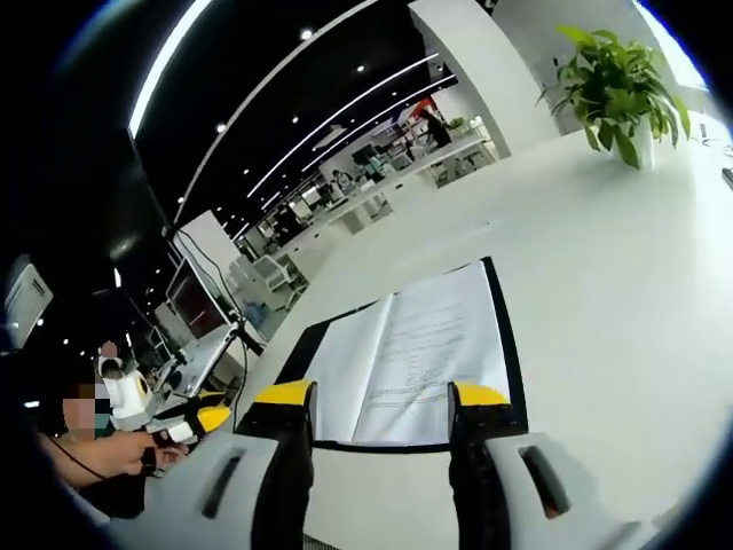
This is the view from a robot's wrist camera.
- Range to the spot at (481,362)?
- In camera coordinates, the spot at (481,362) has a depth of 24.1 centimeters.
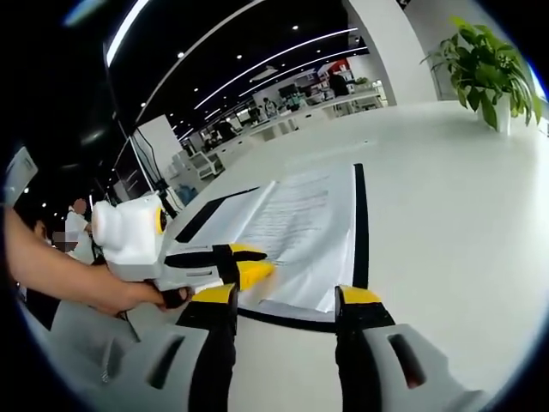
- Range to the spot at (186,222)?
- In camera coordinates, the spot at (186,222) has a depth of 52.4 centimeters.
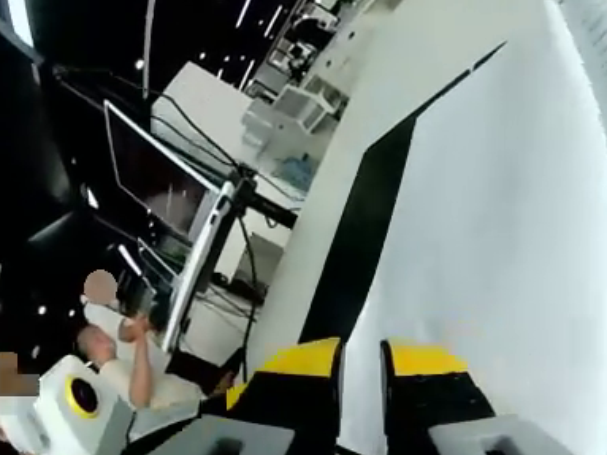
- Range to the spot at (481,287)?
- In camera coordinates, the spot at (481,287) has a depth of 14.0 centimeters.
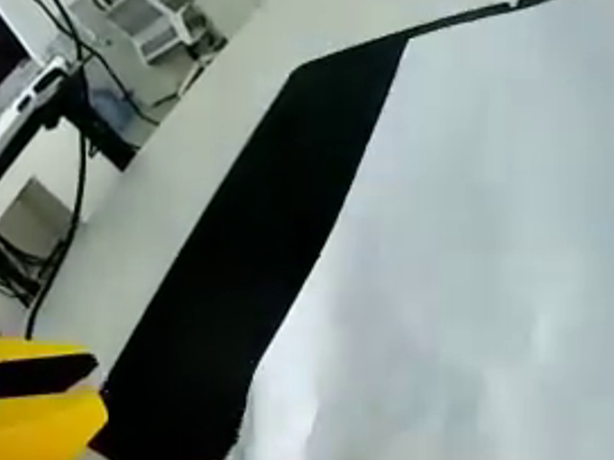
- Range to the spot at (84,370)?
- In camera coordinates, the spot at (84,370) has a depth of 12.8 centimeters.
